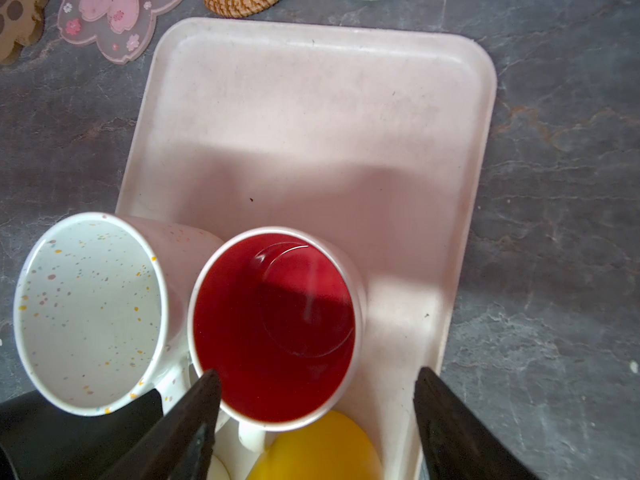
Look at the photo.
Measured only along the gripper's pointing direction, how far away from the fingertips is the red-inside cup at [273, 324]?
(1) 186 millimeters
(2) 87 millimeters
2
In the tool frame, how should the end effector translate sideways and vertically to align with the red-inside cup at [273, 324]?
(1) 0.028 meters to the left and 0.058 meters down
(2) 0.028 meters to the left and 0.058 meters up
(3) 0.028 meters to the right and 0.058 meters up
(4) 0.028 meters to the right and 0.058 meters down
1
